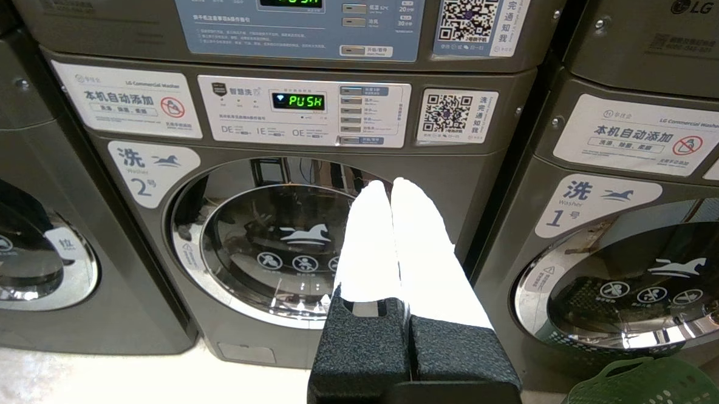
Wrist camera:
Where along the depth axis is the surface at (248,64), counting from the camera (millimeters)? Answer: 502 mm.
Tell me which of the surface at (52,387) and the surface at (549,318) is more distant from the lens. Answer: That's the surface at (52,387).
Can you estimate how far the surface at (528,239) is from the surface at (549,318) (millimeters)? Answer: Just about 280 mm.
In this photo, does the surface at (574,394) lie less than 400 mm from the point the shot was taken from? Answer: no
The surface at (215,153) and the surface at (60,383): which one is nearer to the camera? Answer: Pretty sure it's the surface at (215,153).
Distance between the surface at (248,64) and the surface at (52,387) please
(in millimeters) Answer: Around 1233 mm.
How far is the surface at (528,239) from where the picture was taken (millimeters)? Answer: Depth: 713 mm.
